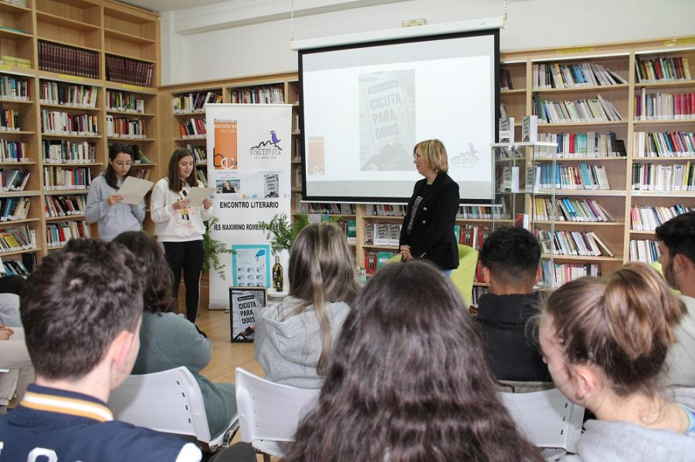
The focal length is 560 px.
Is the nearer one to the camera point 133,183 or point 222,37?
point 133,183

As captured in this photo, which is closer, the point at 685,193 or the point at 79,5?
the point at 685,193

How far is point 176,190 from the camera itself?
4.82 m

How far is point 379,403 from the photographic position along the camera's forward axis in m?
0.80

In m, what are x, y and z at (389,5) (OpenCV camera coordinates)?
(0.44, -2.38, 5.89)

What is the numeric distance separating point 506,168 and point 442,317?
12.3ft

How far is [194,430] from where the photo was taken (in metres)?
1.87

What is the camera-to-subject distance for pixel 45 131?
5781mm

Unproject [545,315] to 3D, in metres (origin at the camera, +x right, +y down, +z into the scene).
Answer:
(0.42, 0.18, 1.19)

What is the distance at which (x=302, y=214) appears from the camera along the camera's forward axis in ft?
19.2

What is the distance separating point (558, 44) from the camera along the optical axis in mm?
5254

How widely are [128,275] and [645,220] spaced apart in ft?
16.6

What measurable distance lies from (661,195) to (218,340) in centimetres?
403

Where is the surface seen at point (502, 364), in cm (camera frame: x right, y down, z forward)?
(50, 43, 180)

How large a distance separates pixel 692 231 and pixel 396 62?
3961 mm

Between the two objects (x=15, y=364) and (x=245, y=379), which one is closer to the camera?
(x=245, y=379)

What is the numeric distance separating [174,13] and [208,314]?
12.7 feet

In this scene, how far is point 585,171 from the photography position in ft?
17.0

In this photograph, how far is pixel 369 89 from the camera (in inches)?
220

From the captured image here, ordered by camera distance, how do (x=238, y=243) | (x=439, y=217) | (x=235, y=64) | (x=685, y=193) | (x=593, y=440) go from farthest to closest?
(x=235, y=64)
(x=238, y=243)
(x=685, y=193)
(x=439, y=217)
(x=593, y=440)

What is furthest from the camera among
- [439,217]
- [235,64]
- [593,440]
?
[235,64]

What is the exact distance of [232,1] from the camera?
657 centimetres

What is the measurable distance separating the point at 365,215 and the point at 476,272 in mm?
1307
